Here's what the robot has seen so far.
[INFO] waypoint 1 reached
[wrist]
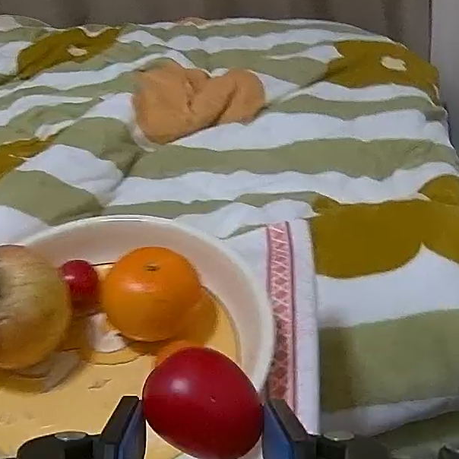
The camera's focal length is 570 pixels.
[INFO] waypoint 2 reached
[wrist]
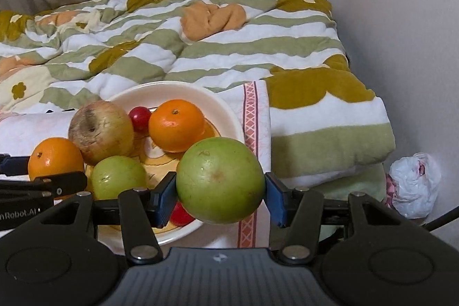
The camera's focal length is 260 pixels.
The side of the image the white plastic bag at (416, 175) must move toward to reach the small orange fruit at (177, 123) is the left.
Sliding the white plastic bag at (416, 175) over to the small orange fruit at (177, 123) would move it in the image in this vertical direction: up.
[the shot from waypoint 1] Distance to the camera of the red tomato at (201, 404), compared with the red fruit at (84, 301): closer.
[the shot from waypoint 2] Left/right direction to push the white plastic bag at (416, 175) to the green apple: left.
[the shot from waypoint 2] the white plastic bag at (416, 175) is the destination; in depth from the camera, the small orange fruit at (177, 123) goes farther
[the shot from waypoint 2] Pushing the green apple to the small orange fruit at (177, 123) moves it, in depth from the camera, farther
